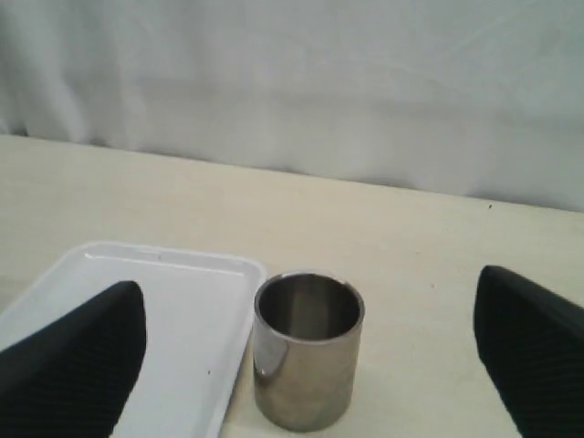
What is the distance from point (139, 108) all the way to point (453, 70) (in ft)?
1.491

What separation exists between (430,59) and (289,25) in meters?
0.184

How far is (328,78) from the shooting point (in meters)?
0.603

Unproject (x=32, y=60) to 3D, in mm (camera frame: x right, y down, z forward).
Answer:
(-396, -215, 696)

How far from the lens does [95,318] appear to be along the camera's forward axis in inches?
3.46

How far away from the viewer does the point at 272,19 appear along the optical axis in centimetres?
58.5

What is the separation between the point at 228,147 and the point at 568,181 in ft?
1.537

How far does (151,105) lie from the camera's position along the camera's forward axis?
2.251 feet

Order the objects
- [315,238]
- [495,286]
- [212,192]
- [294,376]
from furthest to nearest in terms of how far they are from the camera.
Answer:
[212,192]
[315,238]
[294,376]
[495,286]

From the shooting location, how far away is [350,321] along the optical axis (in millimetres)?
304

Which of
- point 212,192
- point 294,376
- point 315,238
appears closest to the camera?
point 294,376

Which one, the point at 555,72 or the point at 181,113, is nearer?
the point at 555,72

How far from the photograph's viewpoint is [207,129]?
68.1cm

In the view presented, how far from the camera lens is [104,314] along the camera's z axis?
0.298 feet

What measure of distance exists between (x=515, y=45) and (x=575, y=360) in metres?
0.548

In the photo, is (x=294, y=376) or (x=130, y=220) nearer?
(x=294, y=376)

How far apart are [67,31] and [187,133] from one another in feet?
0.725

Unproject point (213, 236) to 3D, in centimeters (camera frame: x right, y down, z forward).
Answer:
(-8.7, 4.0, 50.4)

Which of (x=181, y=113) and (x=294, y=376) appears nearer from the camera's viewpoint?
(x=294, y=376)

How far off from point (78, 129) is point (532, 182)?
0.688 metres

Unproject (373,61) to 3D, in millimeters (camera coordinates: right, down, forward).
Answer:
(107, -179, 580)

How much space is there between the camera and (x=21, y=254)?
0.460 meters

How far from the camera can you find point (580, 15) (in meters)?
0.496
